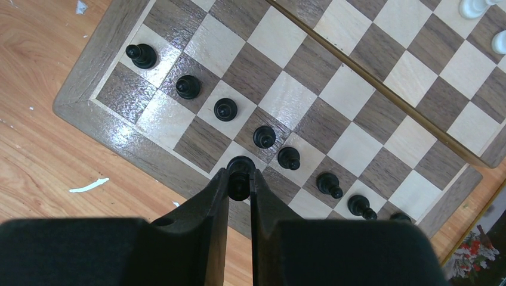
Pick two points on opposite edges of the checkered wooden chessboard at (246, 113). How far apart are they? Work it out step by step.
Real size ≈ 26.5 cm
Endpoints: (129, 35), (430, 235)
Apparent size = √((430 − 129)² + (235 − 35)²) = 361 px
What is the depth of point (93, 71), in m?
0.169
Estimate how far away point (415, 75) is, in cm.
17.8
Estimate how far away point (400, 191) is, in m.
0.193
